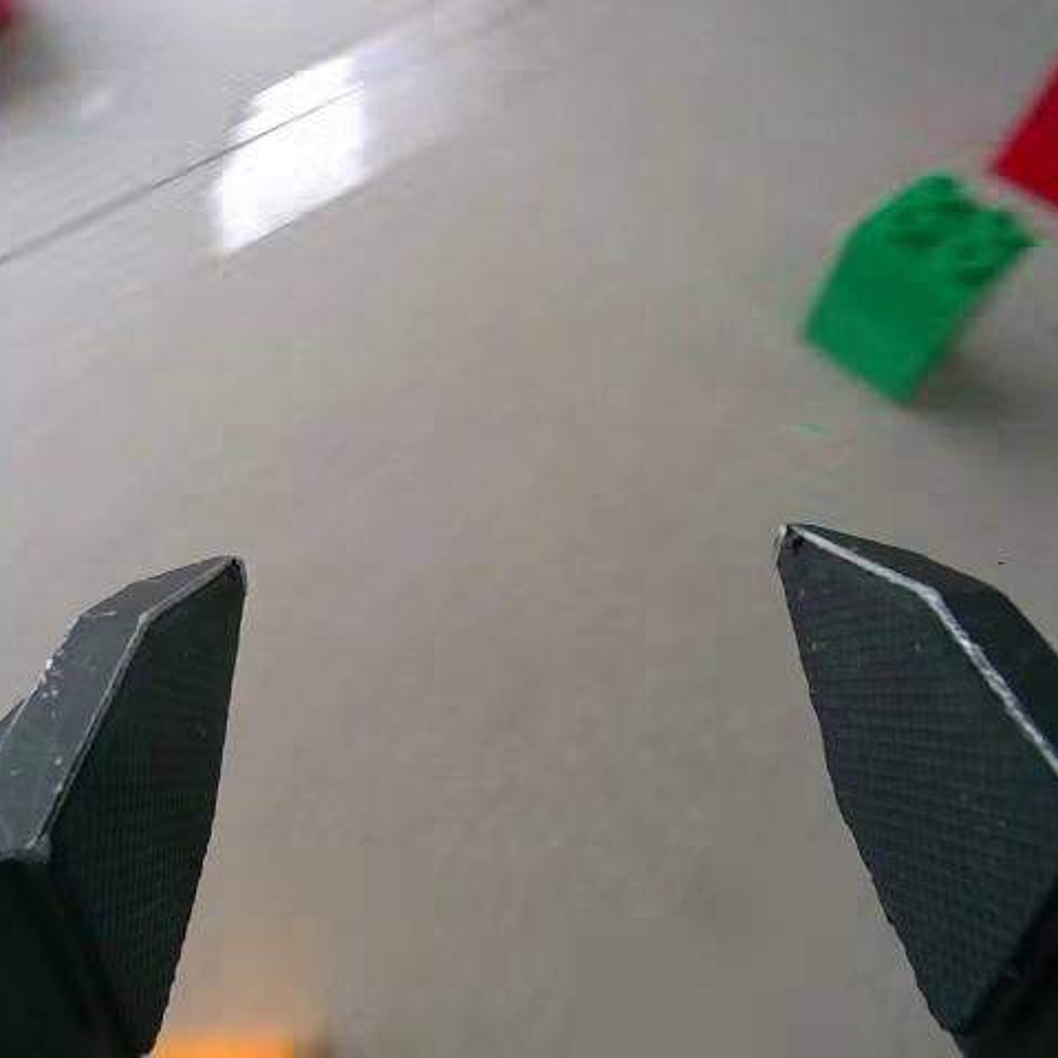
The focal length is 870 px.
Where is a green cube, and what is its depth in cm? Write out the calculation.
Position in the image: (907, 276)
Edges: (849, 231), (966, 322)
Size in the image = √((966 − 849)² + (322 − 231)²) = 148 px
Actual size ≈ 3.3 cm
Distance = focal length × actual size ÷ size in the image = 870 × 3.3 ÷ 148 = 19.4 cm
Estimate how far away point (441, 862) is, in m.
0.154
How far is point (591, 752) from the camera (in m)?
0.166
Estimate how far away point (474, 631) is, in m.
0.181
